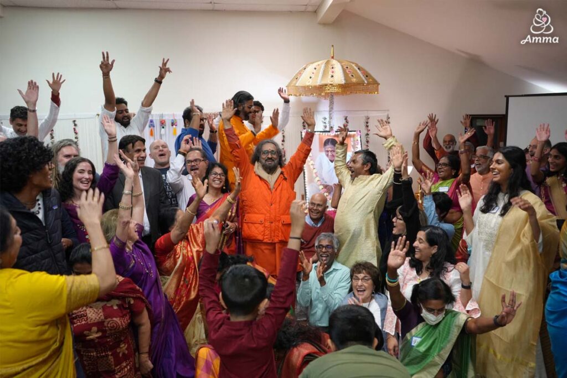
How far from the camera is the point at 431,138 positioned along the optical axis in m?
6.48

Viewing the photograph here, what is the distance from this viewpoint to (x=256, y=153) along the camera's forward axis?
13.1ft

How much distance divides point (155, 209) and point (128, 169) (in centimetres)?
90

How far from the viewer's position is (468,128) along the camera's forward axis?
667 centimetres

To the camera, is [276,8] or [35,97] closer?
[35,97]

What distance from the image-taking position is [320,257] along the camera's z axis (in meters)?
3.53

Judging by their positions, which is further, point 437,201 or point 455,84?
point 455,84

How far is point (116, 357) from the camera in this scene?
7.34 ft

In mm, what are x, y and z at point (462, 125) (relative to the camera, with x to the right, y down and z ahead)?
(2678, -947, 7422)

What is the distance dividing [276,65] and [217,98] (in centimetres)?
96

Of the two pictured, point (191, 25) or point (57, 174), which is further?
point (191, 25)

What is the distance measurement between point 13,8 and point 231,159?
4341 mm

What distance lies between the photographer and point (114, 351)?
2.24 meters

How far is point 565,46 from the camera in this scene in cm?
563

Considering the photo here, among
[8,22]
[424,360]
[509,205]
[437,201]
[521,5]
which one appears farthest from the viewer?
[8,22]

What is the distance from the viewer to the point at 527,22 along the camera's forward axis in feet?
18.5

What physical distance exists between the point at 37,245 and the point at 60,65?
5.05 meters

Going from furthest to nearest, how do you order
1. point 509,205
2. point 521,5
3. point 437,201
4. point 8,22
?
point 8,22 > point 521,5 > point 437,201 > point 509,205

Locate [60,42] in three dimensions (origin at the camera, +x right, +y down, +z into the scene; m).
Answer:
(-2.97, -1.95, 6.59)

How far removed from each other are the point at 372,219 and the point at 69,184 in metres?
2.21

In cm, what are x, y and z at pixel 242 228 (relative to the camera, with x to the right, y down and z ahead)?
(-32, 31, 390)

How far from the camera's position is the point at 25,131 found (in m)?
3.97

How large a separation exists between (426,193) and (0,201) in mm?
3022
